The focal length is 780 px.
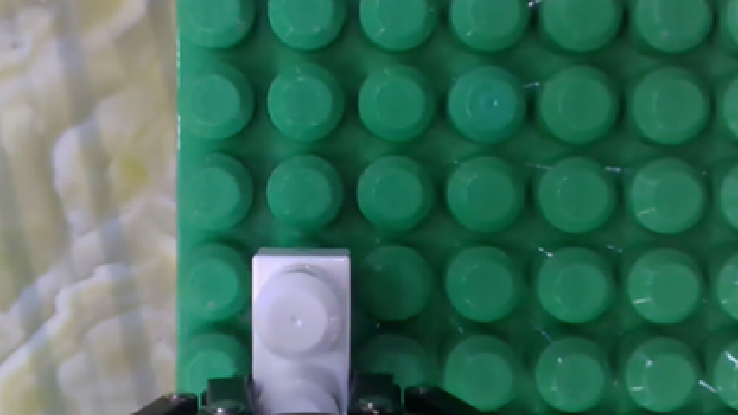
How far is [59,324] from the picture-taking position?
326mm

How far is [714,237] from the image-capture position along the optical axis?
0.258 m

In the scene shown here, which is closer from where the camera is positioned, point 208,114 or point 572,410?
point 208,114

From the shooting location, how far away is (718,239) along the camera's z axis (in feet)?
0.848

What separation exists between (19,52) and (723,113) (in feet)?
0.869

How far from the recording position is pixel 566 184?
0.799ft

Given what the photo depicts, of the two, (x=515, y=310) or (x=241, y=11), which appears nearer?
(x=241, y=11)

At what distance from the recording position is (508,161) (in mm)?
246

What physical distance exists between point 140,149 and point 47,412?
11.9 cm

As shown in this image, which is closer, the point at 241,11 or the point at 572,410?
the point at 241,11

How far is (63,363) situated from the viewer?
0.328 meters

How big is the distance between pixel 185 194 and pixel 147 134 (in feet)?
0.311

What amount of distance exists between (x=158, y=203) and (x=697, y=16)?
0.700 feet

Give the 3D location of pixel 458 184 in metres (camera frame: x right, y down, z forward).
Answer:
(0.027, -0.007, 0.241)

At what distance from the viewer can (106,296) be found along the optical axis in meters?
0.327

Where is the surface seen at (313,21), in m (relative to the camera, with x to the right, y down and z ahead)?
(-0.016, -0.055, 0.230)

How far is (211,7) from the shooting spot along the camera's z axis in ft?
0.754

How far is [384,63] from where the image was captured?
24.0 cm

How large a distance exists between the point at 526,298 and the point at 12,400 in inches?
8.69

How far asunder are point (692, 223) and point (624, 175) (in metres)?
0.024

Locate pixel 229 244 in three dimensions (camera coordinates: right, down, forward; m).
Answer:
(-0.043, 0.012, 0.241)
